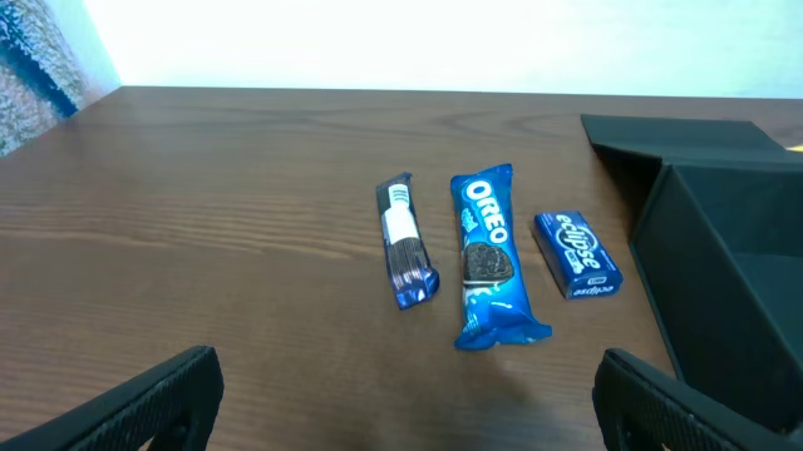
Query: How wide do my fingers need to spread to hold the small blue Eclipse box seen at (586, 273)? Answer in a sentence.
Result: The true width of the small blue Eclipse box seen at (586, 273) is 4.1 cm.
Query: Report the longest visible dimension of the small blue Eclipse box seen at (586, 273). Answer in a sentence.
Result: Physically, the small blue Eclipse box seen at (586, 273) is about 7.6 cm in length.
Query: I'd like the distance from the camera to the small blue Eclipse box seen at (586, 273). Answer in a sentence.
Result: The picture puts the small blue Eclipse box seen at (586, 273) at a depth of 28.6 cm.
